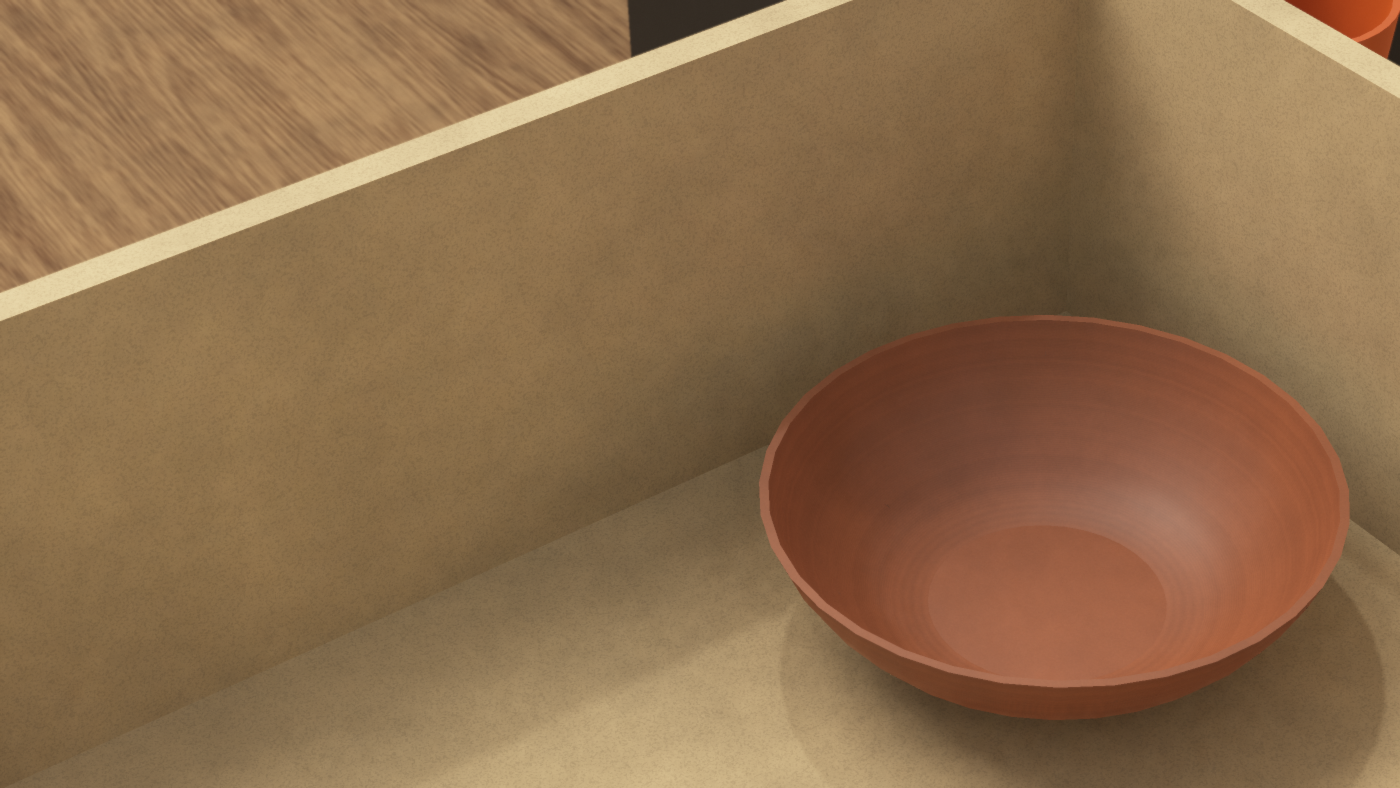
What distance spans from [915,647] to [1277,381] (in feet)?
0.540

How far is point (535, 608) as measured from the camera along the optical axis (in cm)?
96.1

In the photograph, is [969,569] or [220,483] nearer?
[220,483]

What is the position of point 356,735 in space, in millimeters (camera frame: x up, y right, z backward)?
(-109, -109, -916)

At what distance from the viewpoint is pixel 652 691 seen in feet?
3.040

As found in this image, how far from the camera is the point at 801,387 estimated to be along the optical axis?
40.19 inches

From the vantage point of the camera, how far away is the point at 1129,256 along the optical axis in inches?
40.69

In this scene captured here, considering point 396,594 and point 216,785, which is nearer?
point 216,785

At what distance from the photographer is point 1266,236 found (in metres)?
0.961

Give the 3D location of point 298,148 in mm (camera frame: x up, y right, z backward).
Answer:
(227, -372, -2663)

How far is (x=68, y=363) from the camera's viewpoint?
2.748 ft

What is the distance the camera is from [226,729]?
3.022 ft

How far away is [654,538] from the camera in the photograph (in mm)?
987

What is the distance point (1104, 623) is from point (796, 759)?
11.5 cm

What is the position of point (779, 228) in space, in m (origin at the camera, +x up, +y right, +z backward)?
(0.056, 0.027, -0.975)

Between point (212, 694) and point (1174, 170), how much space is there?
1.216 ft

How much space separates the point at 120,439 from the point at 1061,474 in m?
0.324

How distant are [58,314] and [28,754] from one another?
158mm

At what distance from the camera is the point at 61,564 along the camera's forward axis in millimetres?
873

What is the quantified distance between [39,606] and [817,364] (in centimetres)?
29.2

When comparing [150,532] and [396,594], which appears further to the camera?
[396,594]
